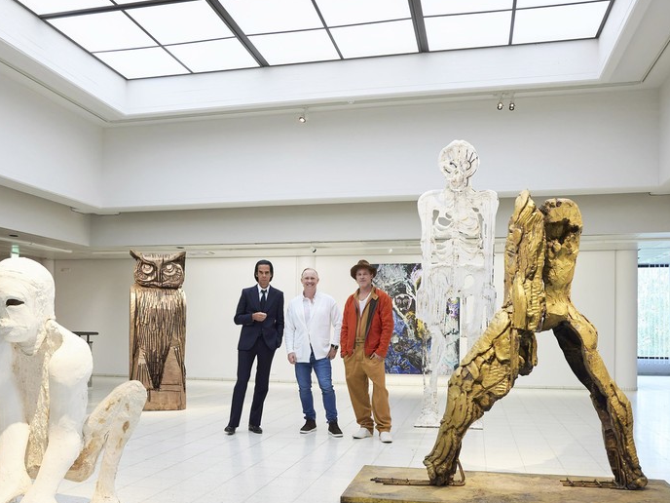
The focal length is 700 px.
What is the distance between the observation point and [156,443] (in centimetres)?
658

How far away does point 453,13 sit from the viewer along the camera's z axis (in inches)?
341

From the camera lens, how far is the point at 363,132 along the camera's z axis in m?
10.6

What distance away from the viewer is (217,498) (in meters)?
4.45

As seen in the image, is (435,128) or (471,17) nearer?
(471,17)

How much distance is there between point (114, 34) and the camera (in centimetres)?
919

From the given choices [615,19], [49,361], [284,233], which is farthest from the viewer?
[284,233]

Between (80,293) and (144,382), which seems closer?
(144,382)

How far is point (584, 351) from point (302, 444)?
9.72 ft

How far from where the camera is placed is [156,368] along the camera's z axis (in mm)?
8946

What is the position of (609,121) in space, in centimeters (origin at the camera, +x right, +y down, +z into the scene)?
(378, -179, 987)

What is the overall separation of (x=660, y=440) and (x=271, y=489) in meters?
4.53

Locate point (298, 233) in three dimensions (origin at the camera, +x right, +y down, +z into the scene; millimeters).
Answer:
(-614, -301, 11708)

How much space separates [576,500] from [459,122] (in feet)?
22.3

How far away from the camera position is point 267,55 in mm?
9840

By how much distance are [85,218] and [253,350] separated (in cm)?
682

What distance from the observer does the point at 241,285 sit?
46.5 ft

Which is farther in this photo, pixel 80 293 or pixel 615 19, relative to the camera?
pixel 80 293

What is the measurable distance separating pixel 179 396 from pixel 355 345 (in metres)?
3.36

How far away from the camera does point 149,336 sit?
896 cm

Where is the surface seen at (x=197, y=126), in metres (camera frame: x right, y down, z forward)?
(-2.22, -2.01, 11.19)

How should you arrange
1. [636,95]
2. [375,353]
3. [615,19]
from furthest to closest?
1. [636,95]
2. [615,19]
3. [375,353]

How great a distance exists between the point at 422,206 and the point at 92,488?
4734 mm
